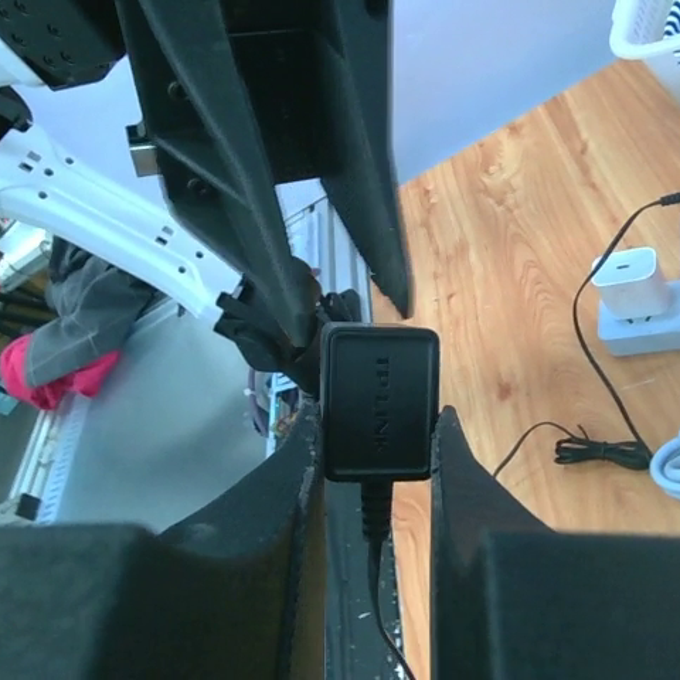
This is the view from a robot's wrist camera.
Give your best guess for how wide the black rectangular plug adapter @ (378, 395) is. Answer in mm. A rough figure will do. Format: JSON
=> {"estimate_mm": 26}
